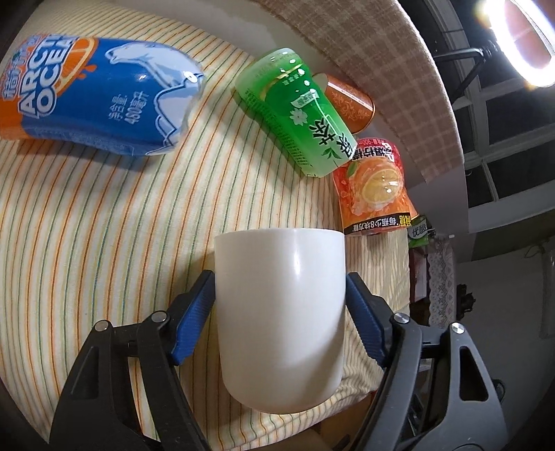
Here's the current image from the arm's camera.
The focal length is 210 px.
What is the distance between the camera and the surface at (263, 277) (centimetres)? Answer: 8.0 cm
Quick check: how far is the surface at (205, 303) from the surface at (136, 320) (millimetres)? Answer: 43 mm
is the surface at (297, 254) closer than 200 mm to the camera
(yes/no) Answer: Yes
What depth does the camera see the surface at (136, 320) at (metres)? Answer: 0.087 m
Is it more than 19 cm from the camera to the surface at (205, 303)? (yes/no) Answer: No
